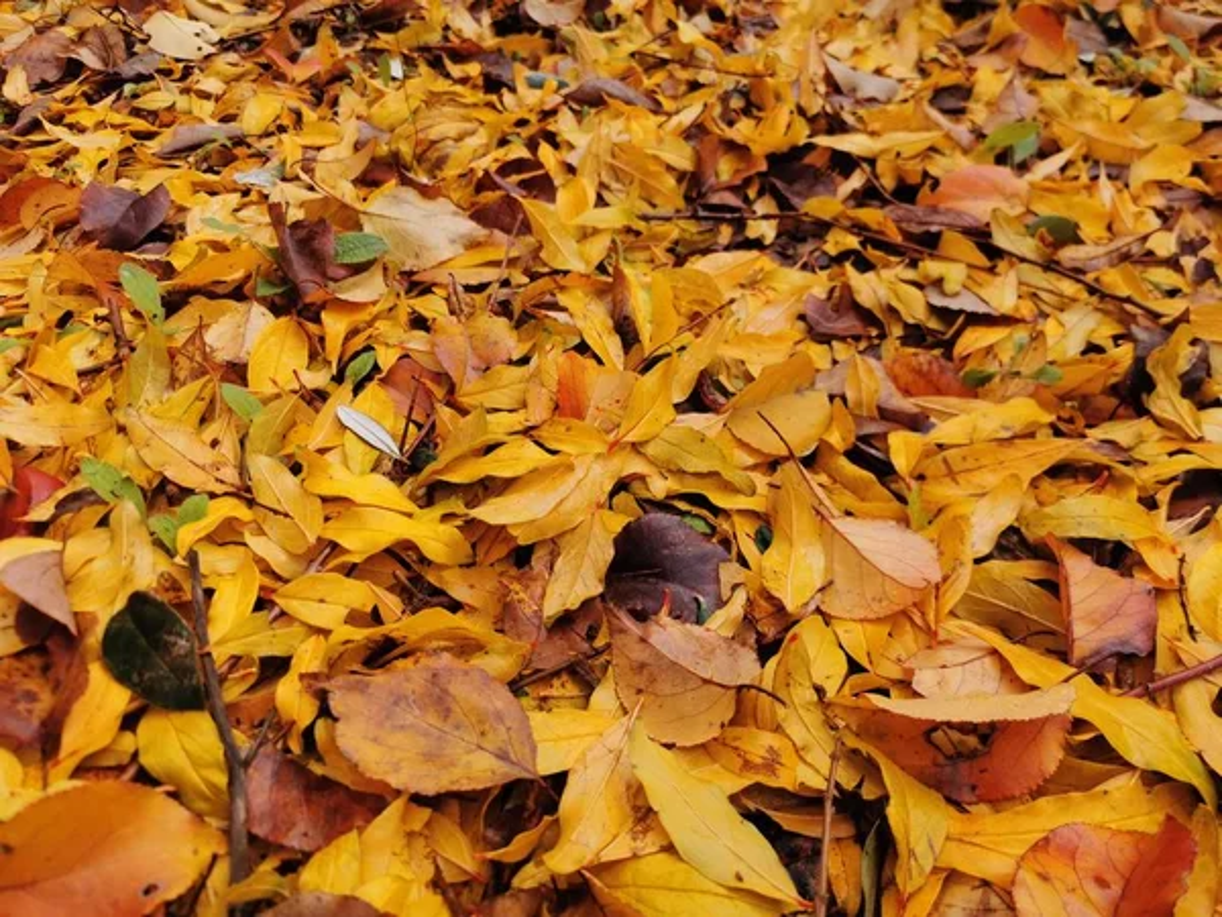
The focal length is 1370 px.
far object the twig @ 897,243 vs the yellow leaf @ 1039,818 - The twig.
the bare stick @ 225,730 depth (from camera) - 45.8 centimeters.
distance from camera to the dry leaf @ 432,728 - 47.0 centimeters.
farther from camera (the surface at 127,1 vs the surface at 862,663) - The surface at 127,1.
